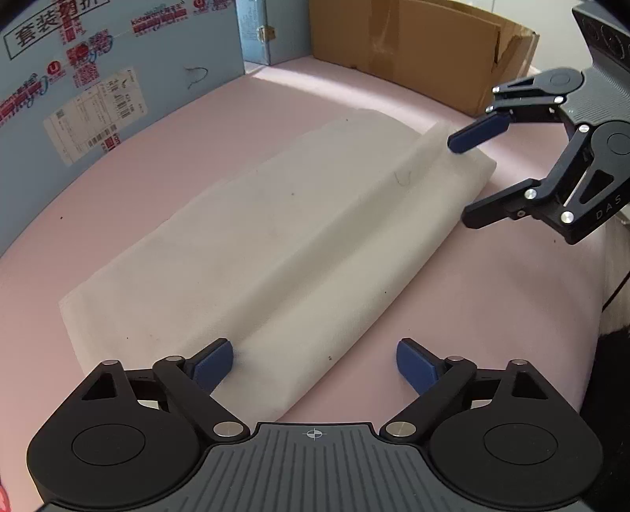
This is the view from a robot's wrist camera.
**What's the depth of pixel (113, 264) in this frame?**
The depth is 19.7 centimetres.

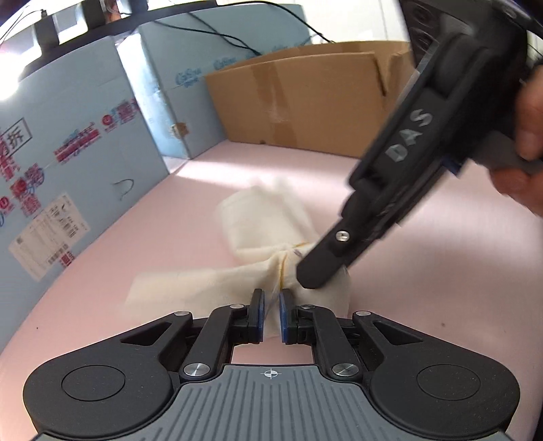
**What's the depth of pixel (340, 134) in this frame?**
The depth is 29.7 centimetres.

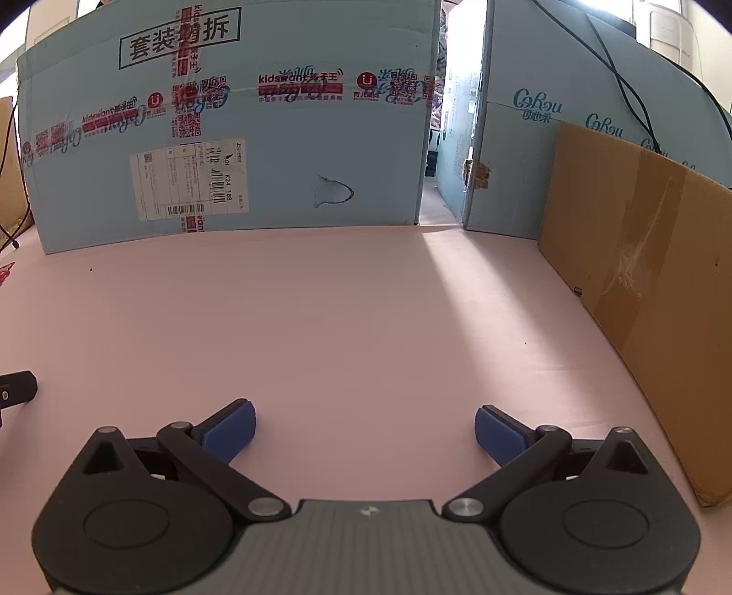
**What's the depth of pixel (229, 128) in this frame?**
The depth is 25.4 centimetres.

